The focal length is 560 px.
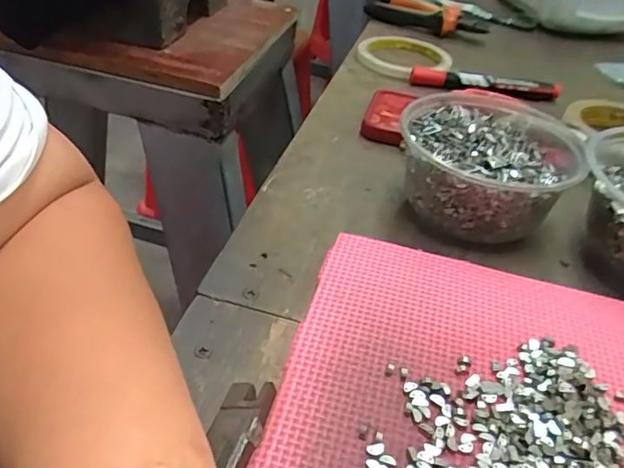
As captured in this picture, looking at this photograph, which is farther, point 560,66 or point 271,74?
point 271,74

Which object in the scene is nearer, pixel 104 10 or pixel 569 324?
pixel 569 324

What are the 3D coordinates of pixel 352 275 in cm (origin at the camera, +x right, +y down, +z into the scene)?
(2.1, 2.2, 29.9)

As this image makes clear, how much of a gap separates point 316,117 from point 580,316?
260 millimetres

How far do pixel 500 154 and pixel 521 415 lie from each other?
165mm

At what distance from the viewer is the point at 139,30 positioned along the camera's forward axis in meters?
0.61

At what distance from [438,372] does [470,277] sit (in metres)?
0.07

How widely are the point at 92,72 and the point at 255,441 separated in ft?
1.72

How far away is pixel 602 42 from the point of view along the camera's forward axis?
0.72 metres

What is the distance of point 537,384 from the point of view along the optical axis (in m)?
0.25

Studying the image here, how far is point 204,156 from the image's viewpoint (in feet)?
2.11

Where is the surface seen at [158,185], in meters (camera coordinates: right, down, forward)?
(-0.185, -0.058, 0.680)

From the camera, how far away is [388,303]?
28.3 cm

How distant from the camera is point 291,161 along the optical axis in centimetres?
41.3

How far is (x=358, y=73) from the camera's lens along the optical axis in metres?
0.56

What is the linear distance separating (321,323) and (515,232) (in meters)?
0.14

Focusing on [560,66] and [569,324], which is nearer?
[569,324]

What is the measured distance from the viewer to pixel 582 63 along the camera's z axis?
0.67 meters

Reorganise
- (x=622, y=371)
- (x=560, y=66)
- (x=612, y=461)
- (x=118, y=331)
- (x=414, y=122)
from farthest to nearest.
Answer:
1. (x=560, y=66)
2. (x=414, y=122)
3. (x=622, y=371)
4. (x=612, y=461)
5. (x=118, y=331)

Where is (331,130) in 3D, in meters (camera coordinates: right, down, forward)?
(0.016, -0.082, 0.449)

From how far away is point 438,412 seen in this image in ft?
0.78

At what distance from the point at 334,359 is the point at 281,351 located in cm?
3.2

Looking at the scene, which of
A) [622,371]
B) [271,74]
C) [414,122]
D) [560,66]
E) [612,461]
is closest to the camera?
[612,461]
